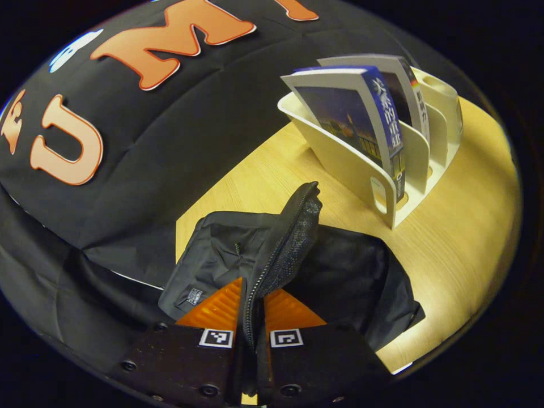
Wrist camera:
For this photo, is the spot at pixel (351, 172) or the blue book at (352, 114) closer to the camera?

the blue book at (352, 114)

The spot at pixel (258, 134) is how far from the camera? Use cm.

57.8 centimetres

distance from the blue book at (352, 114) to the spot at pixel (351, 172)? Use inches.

4.3 inches

